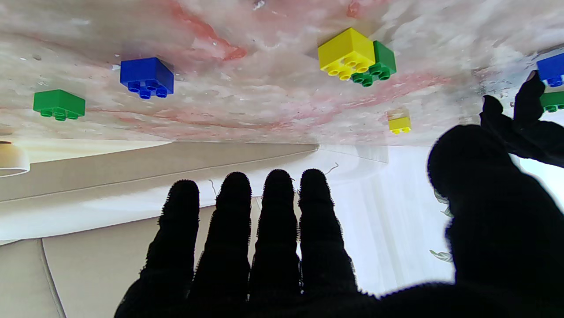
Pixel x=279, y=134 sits 503 millimeters from the camera.
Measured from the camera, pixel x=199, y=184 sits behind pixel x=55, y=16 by 358 millimeters.
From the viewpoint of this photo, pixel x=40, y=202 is 396 millimeters away.
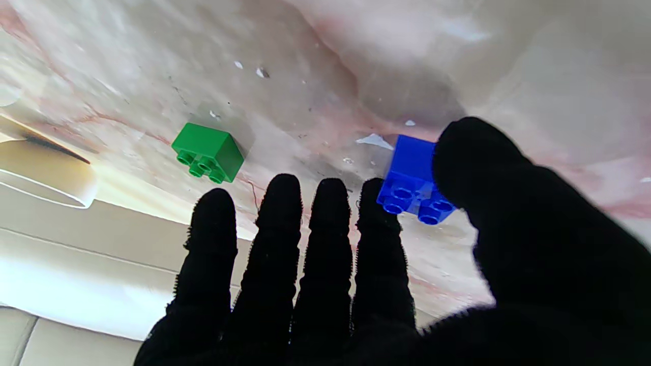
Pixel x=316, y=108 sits 124 millimeters from the camera.
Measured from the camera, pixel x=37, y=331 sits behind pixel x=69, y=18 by 143 millimeters.
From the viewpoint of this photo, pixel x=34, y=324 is 273 millimeters away.
